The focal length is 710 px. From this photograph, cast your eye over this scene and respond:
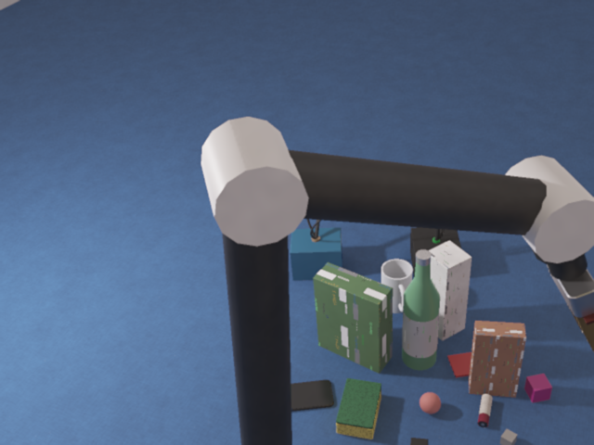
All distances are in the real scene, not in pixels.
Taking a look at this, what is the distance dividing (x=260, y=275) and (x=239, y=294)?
4.2 centimetres

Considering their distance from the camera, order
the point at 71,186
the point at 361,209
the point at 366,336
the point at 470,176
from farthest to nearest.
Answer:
the point at 71,186, the point at 366,336, the point at 470,176, the point at 361,209

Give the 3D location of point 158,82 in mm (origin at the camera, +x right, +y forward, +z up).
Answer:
(-551, 2803, 558)

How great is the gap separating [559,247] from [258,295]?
15.47 inches

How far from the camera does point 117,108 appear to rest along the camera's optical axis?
2.646 metres

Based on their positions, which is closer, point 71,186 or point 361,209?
point 361,209

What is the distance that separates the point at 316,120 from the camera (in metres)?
2.466

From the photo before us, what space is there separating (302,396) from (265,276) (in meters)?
0.765

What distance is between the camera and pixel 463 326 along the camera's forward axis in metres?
1.630

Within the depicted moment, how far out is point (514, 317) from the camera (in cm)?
165.3

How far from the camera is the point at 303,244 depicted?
1775mm

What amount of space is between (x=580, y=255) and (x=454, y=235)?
84.7cm

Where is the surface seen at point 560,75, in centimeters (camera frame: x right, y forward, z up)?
(96.6, 259.2, 54.0)

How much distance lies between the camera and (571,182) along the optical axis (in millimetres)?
901

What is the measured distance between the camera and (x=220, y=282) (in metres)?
1.829

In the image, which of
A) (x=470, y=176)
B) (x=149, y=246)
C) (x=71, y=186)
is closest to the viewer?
(x=470, y=176)

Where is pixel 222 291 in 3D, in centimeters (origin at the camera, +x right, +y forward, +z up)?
(-19.1, 180.1, -17.6)

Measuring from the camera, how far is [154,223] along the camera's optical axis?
2.053 metres

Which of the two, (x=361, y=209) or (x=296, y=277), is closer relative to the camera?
(x=361, y=209)

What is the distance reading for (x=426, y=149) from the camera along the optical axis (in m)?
2.260

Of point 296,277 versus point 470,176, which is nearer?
point 470,176

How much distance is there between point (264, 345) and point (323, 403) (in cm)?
66.1

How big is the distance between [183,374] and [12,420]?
1.228 ft
